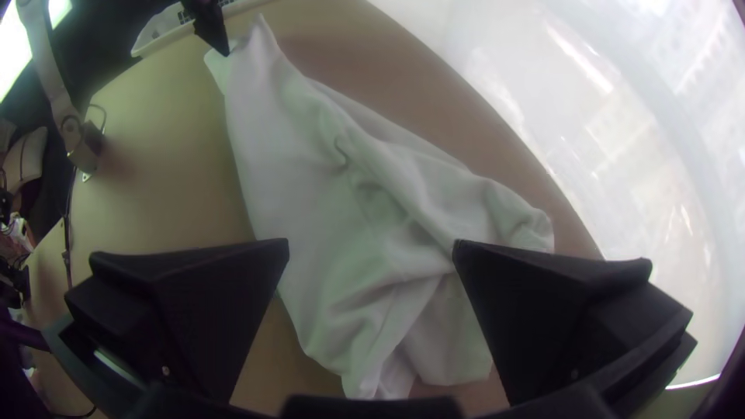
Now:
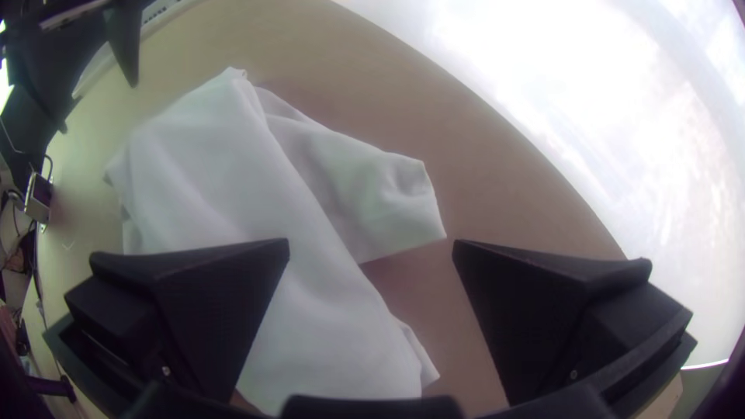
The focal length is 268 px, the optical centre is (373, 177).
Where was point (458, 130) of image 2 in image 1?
[507, 161]
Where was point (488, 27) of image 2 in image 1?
[525, 82]
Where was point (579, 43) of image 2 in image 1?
[592, 108]
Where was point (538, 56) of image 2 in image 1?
[559, 112]
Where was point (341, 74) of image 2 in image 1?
[433, 107]
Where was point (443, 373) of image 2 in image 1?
hidden
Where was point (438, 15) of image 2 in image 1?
[486, 62]
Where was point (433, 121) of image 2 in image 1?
[493, 153]
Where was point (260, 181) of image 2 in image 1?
[424, 172]
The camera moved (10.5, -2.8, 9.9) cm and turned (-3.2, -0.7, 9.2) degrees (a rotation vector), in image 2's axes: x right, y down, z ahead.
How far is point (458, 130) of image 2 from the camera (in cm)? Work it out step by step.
In image 1: (507, 161)
Lens distortion: too large to triangulate
Estimated depth ≈ 23.0 cm
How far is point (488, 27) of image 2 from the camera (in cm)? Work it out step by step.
In image 1: (525, 82)
Lens distortion: too large to triangulate
Estimated depth ≈ 40.3 cm
